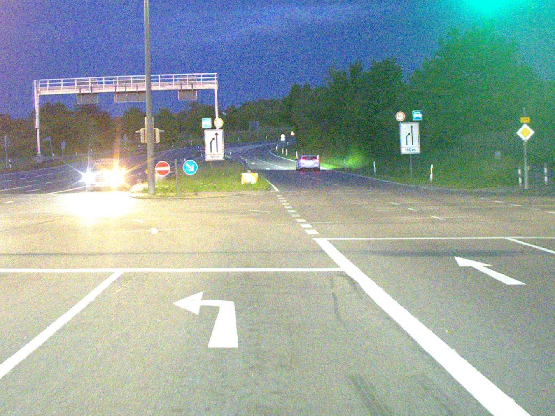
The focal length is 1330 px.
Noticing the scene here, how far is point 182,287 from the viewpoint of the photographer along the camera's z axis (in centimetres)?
1726

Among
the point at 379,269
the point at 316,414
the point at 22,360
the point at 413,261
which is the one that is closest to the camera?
the point at 316,414

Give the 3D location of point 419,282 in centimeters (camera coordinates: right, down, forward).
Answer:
(188, 98, 1775)

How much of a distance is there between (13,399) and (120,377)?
3.67 ft

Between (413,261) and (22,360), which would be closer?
(22,360)

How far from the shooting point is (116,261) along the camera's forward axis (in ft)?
70.3

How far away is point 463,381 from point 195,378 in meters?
1.97

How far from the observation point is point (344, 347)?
38.5 feet

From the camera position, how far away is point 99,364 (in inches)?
419

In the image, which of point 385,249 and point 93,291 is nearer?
point 93,291

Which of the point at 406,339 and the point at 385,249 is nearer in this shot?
the point at 406,339

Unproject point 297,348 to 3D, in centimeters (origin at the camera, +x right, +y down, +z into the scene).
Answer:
(17, 120, 1148)

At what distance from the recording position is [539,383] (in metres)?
9.73

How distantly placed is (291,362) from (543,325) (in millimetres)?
3533

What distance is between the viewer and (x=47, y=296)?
15981 mm

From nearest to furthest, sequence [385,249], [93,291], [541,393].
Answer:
[541,393], [93,291], [385,249]

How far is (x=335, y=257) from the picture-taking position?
22.3 metres

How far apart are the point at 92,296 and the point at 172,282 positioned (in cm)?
198

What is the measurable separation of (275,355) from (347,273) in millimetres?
8037

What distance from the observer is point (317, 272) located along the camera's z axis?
19.3m

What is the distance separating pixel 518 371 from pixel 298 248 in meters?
14.1

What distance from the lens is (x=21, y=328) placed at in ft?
42.1

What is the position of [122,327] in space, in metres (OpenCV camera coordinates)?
(-1.52, 1.16, 12.98)
